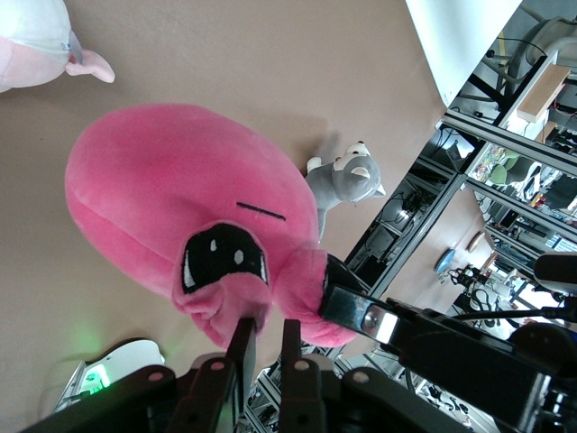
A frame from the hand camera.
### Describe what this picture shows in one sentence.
A pink plush toy with an open, toothy mouth lies by a black gripper on a tan surface, with a small grey plush toy beside it, part of another plush toy at the edge, and a cluttered workspace beyond.

### Is point [453, 221] less than 1000 mm from the camera? Reply YES or NO.
NO

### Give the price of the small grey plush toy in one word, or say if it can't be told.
Unknown

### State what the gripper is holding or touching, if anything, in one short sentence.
The gripper appears to be touching a pink plush toy.

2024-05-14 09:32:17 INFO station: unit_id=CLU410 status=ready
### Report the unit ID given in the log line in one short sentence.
The unit ID is CLU410.

### Which is the closer of the two, the toy at [171, 189] or point [258, 66]?
toy at [171, 189]

